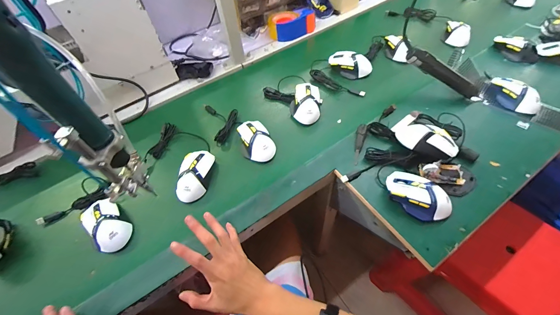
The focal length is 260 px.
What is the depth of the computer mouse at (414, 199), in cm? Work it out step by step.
Edge pixels: (386, 177), (450, 215)
Actual span ~ 13.9 cm
Span in the image = sqrt((450 - 386)**2 + (215 - 177)**2) = 74 px
Depth = focal length * actual span / span in the image = 260 * 13.9 / 74 = 48.8 cm
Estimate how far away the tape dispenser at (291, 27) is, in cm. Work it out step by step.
Edge pixels: (268, 29), (315, 21)
Actual span ~ 15.9 cm
Span in the image = sqrt((315 - 268)**2 + (29 - 21)**2) = 48 px
Depth = focal length * actual span / span in the image = 260 * 15.9 / 48 = 86.1 cm
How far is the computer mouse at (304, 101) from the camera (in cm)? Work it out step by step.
Edge pixels: (306, 82), (306, 125)
Actual span ~ 10.9 cm
Span in the image = 125 - 82 = 43 px
Depth = focal length * actual span / span in the image = 260 * 10.9 / 43 = 65.9 cm
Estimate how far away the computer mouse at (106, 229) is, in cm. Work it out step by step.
Edge pixels: (93, 203), (123, 248)
Actual span ~ 10.8 cm
Span in the image = sqrt((123 - 93)**2 + (248 - 203)**2) = 54 px
Depth = focal length * actual span / span in the image = 260 * 10.8 / 54 = 52.0 cm
